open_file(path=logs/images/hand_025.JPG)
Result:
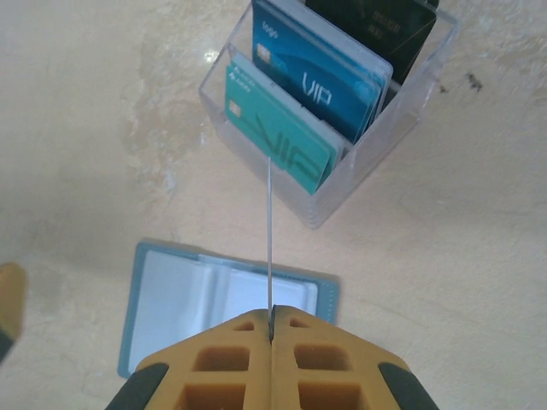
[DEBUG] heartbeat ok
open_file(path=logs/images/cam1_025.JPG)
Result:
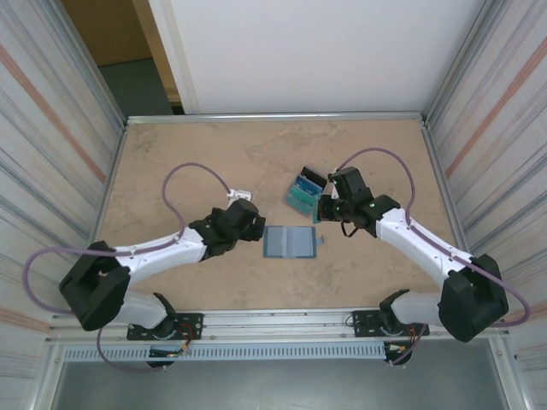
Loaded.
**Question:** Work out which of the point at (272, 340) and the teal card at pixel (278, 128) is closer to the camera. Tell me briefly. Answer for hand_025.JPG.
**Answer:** The point at (272, 340), I think.

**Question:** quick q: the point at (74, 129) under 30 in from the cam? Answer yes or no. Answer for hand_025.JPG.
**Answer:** yes

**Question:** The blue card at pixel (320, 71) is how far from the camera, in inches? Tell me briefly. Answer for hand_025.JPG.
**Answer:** Roughly 6.7 in.

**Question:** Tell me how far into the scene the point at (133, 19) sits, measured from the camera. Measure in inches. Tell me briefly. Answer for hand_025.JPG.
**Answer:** Somewhere near 11.8 in.

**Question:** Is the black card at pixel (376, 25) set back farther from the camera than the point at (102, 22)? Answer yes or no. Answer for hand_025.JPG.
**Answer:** no

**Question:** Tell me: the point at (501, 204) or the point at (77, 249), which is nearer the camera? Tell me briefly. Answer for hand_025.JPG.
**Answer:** The nearer one is the point at (501, 204).

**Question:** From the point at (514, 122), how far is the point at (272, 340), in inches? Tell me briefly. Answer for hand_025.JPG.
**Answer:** Around 7.4 in, point to point.

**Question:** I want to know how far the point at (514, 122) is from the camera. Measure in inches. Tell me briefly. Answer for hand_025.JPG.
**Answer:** 7.2 in from the camera.

